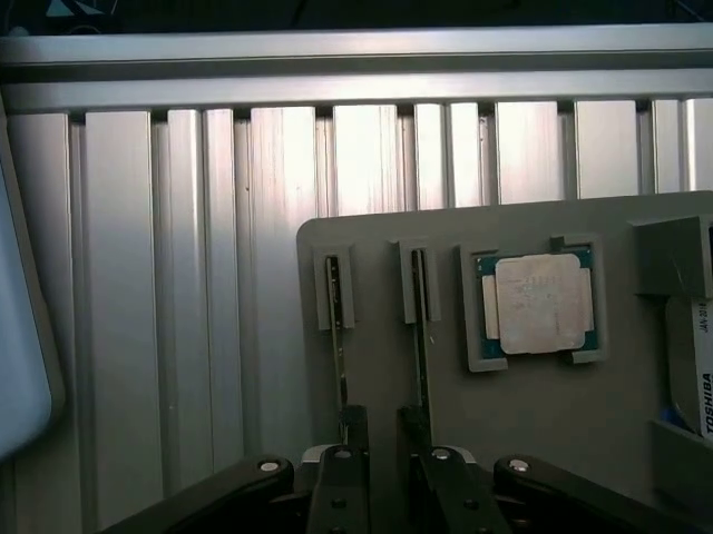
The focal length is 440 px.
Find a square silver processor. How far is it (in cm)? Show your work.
Location: (538, 295)
Opposite edges: (485, 307), (591, 301)
Span in pixels = sqrt((591 - 485)**2 + (307 - 301)**2) = 106 px
Actual span ~ 4.8 cm
Distance from the camera = focal length * actual span / span in pixels = 440 * 4.8 / 106 = 19.9 cm
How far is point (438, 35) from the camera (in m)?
0.22
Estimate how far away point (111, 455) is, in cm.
21.0
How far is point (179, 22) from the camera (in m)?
0.22
